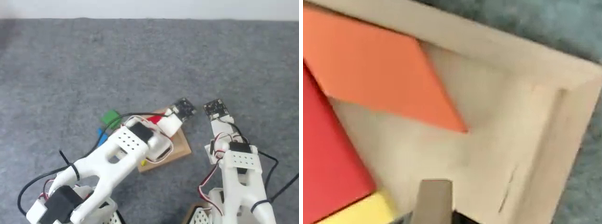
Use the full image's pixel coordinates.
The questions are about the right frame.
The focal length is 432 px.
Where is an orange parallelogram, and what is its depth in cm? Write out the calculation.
Location: (370, 66)
Opposite edges: (355, 103), (379, 27)
Apparent size = √((379 - 355)² + (103 - 27)²) = 80 px
Actual size ≈ 2.5 cm
Depth = focal length · actual size / apparent size = 432 · 2.5 / 80 = 13.5 cm
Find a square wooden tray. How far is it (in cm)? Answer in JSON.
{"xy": [421, 22], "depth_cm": 13.6}
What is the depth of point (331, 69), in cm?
13.9
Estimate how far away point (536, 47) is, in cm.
13.7
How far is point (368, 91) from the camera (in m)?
0.140
